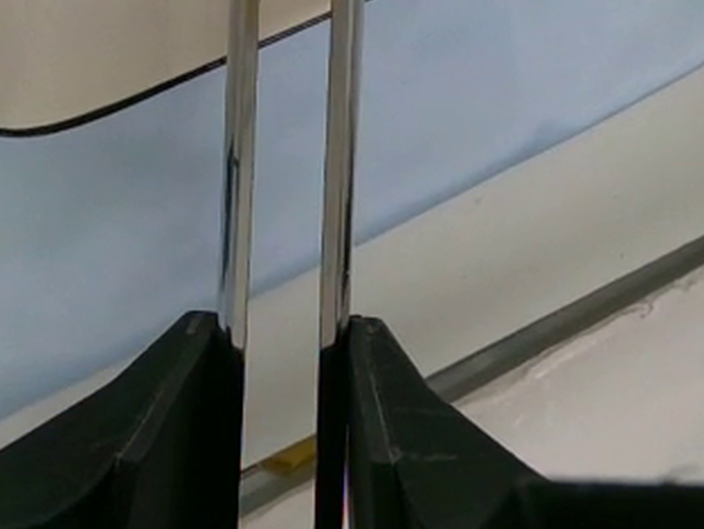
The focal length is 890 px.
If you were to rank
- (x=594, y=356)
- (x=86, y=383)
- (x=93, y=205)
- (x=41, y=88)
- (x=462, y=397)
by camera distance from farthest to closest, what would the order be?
(x=594, y=356) → (x=462, y=397) → (x=86, y=383) → (x=93, y=205) → (x=41, y=88)

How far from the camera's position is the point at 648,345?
36.8 centimetres

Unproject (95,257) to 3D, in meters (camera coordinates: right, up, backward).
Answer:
(-0.068, 0.002, -0.232)

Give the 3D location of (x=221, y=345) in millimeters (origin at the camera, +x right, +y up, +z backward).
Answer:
(-21, -13, -139)

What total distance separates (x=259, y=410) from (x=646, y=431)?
0.192 m

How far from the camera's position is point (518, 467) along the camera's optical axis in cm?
8.7

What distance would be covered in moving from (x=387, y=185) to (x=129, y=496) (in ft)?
0.632

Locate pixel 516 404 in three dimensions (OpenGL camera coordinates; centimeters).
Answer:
(6.2, -5.3, -34.2)

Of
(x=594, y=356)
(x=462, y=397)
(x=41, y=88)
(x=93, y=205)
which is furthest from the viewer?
(x=594, y=356)

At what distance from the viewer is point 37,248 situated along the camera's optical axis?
0.223 meters

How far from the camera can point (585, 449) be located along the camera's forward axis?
376mm

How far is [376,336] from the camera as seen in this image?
13.1cm

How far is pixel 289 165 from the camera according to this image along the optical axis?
0.811 feet

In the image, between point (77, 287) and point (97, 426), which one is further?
point (77, 287)

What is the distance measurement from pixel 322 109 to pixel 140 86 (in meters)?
0.064

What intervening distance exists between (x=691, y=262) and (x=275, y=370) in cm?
18.6

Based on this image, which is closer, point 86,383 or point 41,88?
point 41,88

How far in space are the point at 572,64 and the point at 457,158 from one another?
48mm

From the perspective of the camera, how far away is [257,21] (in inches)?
8.06

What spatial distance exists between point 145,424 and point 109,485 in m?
0.018

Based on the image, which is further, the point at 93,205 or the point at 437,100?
the point at 437,100

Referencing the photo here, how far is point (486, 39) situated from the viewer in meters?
0.261

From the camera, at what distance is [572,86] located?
0.284 m
